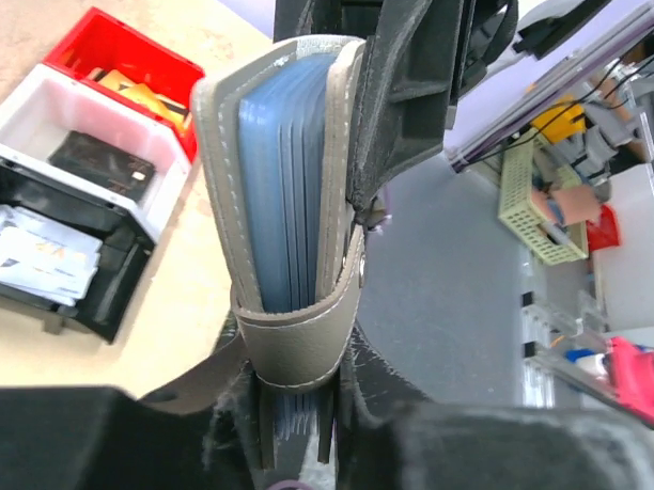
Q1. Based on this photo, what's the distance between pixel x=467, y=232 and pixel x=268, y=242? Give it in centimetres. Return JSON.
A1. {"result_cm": 82.1}

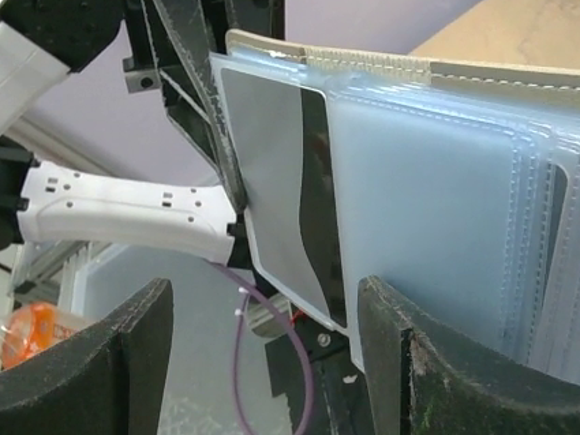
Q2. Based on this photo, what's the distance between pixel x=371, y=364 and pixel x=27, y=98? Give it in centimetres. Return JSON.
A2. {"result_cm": 32.5}

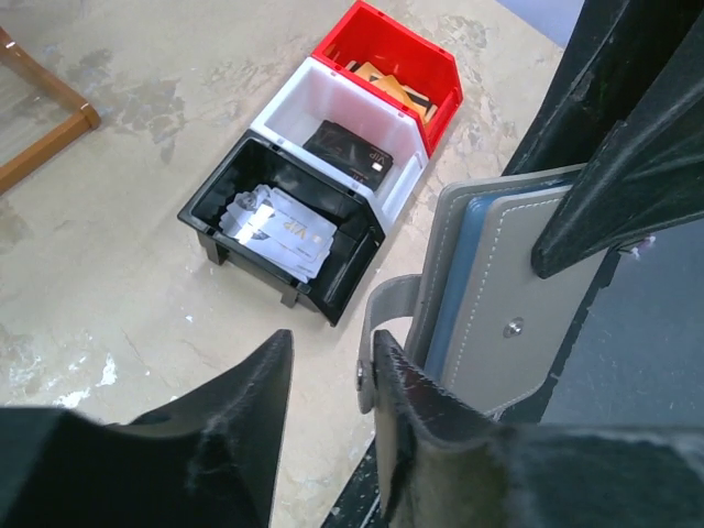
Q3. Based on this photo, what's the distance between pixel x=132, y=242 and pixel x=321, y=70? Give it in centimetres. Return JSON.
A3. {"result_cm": 27.8}

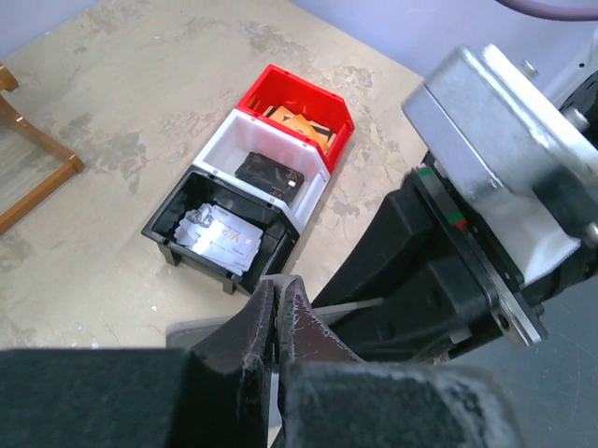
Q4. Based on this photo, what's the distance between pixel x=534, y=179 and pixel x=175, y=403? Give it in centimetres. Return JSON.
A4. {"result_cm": 8.9}

